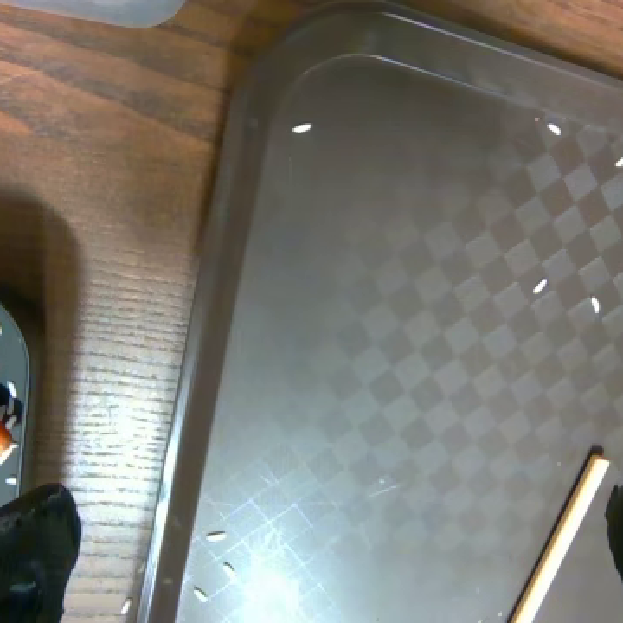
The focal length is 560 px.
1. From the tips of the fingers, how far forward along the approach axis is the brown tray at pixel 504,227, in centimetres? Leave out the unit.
14.5
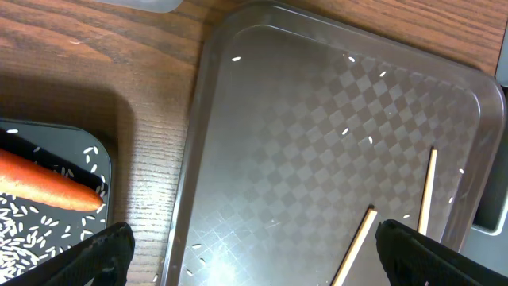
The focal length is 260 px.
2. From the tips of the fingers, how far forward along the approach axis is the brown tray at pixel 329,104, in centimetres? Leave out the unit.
14.5
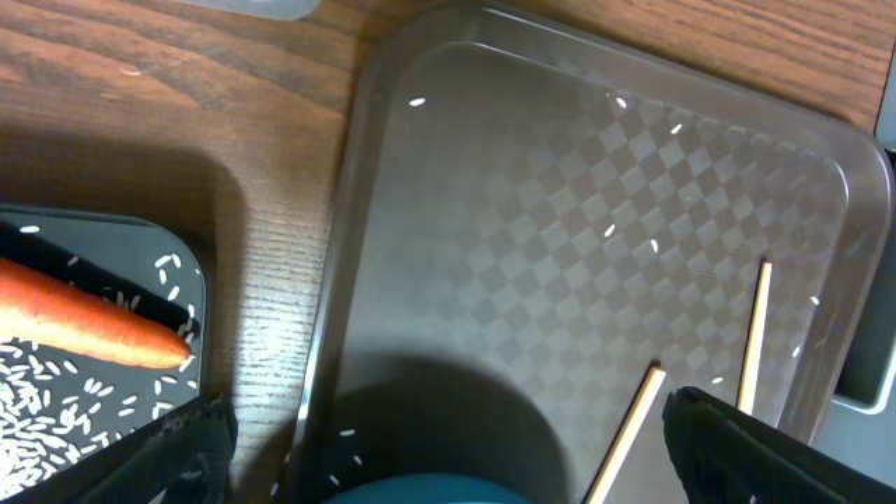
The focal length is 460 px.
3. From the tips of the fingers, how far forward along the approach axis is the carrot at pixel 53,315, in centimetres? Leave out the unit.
7.0
